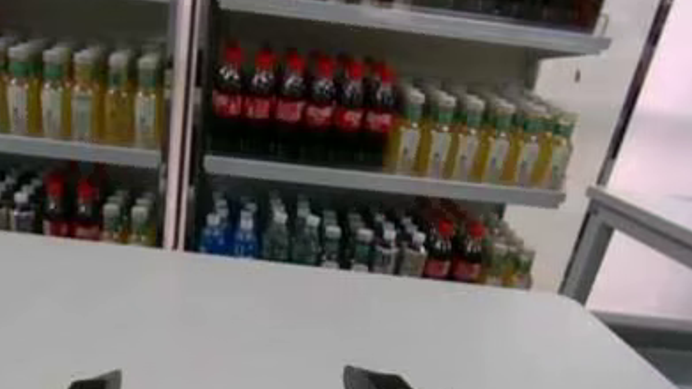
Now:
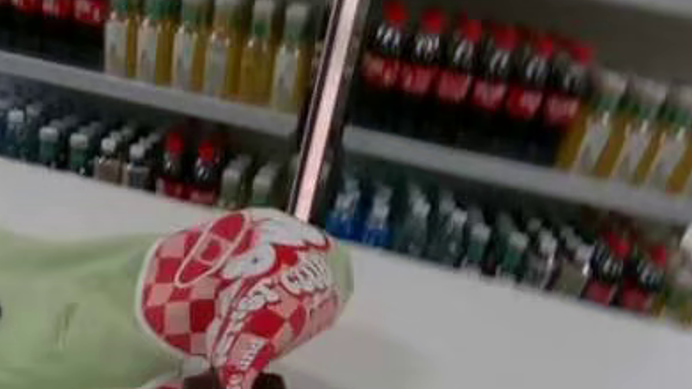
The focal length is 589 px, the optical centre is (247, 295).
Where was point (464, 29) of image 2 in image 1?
[292, 62]
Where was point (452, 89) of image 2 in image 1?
[288, 113]
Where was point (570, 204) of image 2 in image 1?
[406, 197]
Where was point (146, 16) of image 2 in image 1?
[12, 76]
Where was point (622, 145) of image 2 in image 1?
[431, 146]
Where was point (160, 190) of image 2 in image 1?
[47, 230]
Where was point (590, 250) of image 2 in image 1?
[423, 235]
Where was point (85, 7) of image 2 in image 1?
out of view
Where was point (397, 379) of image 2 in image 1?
[193, 330]
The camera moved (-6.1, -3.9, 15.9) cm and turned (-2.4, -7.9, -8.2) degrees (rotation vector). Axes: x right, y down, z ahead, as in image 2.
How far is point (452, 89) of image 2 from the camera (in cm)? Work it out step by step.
Match in image 1: (288, 113)
Lens distortion: small
With the camera's turn undone = (288, 113) rotated by (2.4, 7.9, 8.2) degrees = (400, 95)
Disparity in x = 400 - 452 = -52 px
Pixels from centre = 400 - 247 = 153 px
Depth = (focal length * move right - pixels from centre * move ahead) / disparity = (589 * (-6.1) - 153 * 15.9) / (-52) = (-3592.9 - 2432.7) / (-52) = -6025.6 / (-52) = 115.9 cm
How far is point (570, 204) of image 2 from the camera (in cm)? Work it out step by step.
Match in image 1: (406, 197)
Lens distortion: small
With the camera's turn undone = (406, 197) rotated by (2.4, 7.9, 8.2) degrees = (514, 197)
Disparity in x = 514 - 570 = -56 px
Pixels from centre = 514 - 247 = 267 px
Depth = (focal length * move right - pixels from centre * move ahead) / disparity = (589 * (-6.1) - 267 * 15.9) / (-56) = (-3592.9 - 4245.3) / (-56) = -7838.2 / (-56) = 140.0 cm
